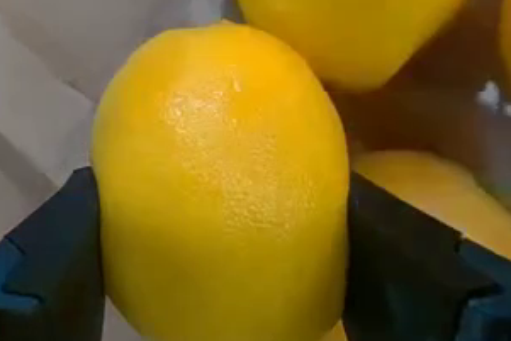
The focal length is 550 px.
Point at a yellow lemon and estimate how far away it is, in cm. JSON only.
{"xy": [219, 138], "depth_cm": 8.4}
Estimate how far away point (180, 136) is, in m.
0.08
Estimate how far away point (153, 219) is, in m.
0.08
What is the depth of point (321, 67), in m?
0.12
